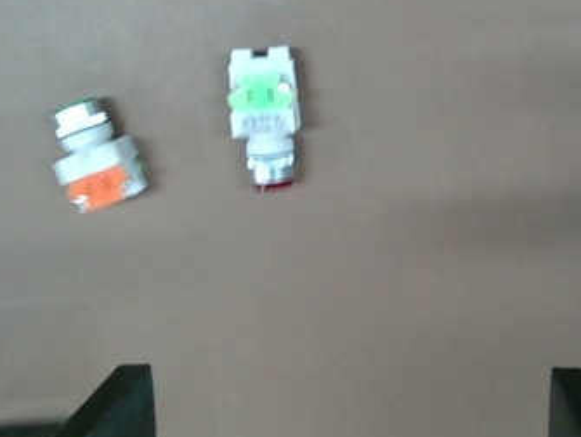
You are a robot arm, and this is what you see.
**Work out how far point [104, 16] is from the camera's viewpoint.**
42.1 cm

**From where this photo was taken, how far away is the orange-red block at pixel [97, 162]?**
41.5 cm

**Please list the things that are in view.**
Two push-button switch components, dark gripper fingers, brownish surface

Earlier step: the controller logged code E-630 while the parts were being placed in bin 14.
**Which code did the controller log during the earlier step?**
E-630

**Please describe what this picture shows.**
The picture shows two small components with pale bodies lying on a plain brownish surface, with dark gripper parts visible at the lower corners.

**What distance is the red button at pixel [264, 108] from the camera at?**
39.4 cm

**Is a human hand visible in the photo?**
No, no human hand is visible.

